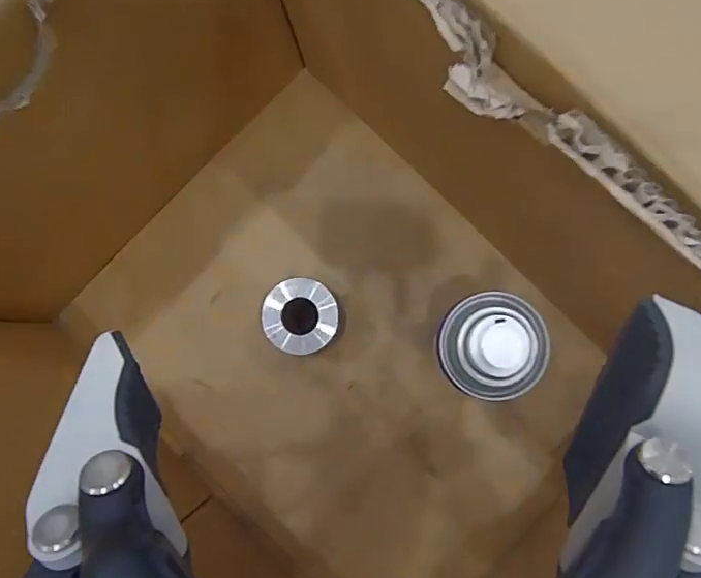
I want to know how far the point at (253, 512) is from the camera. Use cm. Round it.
Depth: 30 centimeters.
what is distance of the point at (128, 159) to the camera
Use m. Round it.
The camera is 0.26 meters from the point at (128, 159).
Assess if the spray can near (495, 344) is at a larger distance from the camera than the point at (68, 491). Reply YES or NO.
YES
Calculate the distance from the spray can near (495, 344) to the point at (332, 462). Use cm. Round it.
roughly 11 centimeters
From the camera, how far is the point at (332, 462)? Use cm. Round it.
About 29 centimeters from the camera.
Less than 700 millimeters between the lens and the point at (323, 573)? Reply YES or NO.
YES
